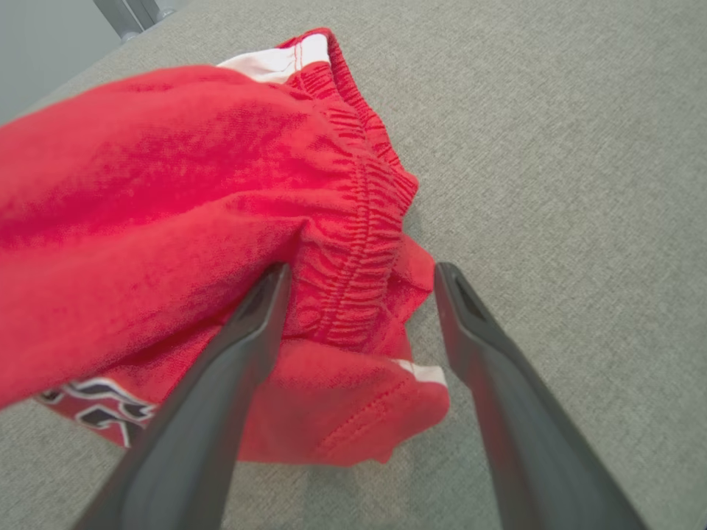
closest to lens, the point at (564, 353) or the point at (683, 185) ... The point at (564, 353)
the point at (350, 27) z-depth ... 240 mm
the point at (279, 109) depth estimate ... 101 mm
